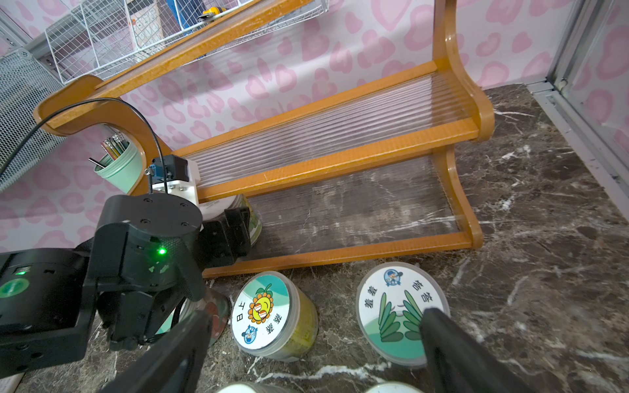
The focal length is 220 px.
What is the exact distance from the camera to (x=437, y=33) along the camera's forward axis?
260mm

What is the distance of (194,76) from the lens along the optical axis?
0.58 m

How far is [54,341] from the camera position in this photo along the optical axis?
0.15m

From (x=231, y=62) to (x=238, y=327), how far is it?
547mm

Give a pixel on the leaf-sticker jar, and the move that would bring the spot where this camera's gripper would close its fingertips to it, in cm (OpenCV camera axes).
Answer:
(397,306), offset (8.2, 4.8, 11.8)

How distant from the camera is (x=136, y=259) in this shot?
172 mm

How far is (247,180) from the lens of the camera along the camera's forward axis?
0.29m

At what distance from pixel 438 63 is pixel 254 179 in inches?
10.72

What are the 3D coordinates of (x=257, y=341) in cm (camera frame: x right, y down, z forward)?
(-6.0, 14.7, 24.0)

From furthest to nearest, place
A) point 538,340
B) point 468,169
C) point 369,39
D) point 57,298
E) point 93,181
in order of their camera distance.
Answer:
point 93,181, point 369,39, point 468,169, point 538,340, point 57,298

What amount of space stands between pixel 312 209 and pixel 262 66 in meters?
0.36

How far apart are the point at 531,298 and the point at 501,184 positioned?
0.16 m

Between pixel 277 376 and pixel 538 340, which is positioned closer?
pixel 538 340

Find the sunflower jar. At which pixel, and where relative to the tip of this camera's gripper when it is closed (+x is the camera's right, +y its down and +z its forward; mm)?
[261,313], offset (-59, 75, 161)

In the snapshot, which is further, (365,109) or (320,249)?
(320,249)

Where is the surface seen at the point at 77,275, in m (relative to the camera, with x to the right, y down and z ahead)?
(-0.184, 0.057, 0.172)

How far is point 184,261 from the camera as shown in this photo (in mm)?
192

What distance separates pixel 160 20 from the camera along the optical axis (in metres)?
0.42

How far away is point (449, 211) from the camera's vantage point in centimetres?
33.5
